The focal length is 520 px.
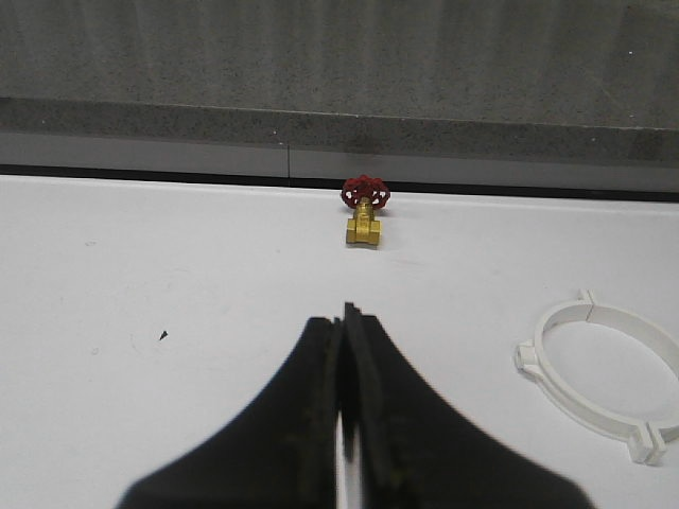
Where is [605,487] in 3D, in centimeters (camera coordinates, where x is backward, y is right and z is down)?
(-34.3, 17.3, 16.8)

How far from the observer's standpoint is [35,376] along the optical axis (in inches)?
15.57

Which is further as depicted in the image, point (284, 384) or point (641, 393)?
point (641, 393)

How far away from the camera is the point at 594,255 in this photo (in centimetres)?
53.1

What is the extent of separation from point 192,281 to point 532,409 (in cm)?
30.7

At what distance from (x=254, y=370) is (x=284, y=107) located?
0.28 metres

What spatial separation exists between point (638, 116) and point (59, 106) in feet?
2.01

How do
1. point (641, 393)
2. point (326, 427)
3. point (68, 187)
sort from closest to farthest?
point (326, 427), point (641, 393), point (68, 187)

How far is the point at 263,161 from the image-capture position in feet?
1.98

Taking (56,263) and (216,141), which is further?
(216,141)

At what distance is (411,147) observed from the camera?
568mm

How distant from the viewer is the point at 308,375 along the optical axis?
0.09 meters

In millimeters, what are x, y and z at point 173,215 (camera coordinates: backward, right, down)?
(-561, -180, -16)

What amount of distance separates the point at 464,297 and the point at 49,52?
1.910ft

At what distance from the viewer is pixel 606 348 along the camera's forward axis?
0.44 meters

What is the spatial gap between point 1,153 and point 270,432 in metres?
0.67

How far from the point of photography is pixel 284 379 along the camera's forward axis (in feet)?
0.30

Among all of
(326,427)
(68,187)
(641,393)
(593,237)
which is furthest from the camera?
(68,187)

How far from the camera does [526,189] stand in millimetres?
614

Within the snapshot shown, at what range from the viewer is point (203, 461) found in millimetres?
64

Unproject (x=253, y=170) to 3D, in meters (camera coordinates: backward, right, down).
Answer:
(-0.611, -0.103, -0.071)

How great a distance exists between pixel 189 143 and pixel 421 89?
0.897 feet
